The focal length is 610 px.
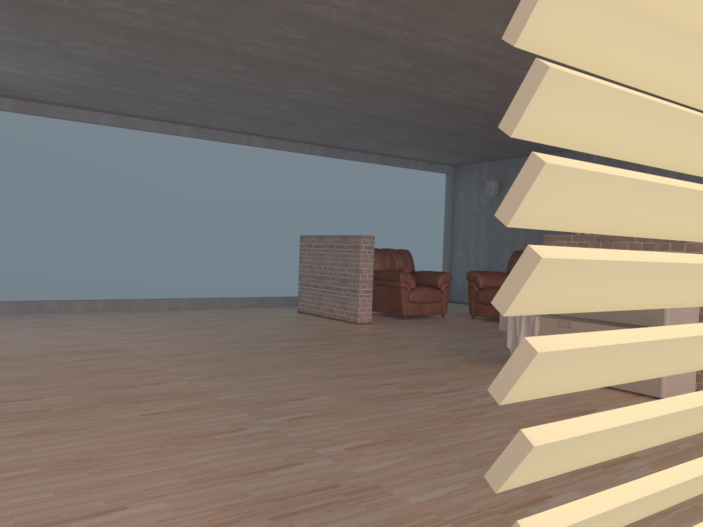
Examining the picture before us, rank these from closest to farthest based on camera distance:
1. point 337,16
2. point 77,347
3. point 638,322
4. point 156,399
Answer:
point 156,399
point 638,322
point 337,16
point 77,347

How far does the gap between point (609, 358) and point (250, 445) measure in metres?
2.37

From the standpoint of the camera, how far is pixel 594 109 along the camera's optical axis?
460 millimetres

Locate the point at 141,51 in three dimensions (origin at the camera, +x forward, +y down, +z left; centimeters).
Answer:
(508, -177, 176)

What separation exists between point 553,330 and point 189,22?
338 cm

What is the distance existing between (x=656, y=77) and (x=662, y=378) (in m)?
3.76

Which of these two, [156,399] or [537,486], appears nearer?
[537,486]

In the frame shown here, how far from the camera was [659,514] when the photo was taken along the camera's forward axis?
2.08 metres

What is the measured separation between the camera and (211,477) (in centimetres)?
227

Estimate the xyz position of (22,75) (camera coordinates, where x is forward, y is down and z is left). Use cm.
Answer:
(595, -184, 322)

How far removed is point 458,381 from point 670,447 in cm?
150

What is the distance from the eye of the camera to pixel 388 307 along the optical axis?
810 cm

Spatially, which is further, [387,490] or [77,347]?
[77,347]

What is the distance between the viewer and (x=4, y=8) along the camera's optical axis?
425 centimetres

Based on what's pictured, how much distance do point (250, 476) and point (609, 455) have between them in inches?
77.9

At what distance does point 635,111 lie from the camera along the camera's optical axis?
1.59ft

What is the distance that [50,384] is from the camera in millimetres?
3644

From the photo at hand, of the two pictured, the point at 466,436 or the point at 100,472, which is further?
the point at 466,436

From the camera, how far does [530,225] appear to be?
17.7 inches

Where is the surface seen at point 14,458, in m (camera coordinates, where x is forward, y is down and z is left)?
(2.39, 0.77, 1.32)

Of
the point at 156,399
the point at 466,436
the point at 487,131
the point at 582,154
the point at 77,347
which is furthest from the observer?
the point at 582,154

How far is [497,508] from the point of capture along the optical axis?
6.84 ft

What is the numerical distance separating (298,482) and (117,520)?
641 mm
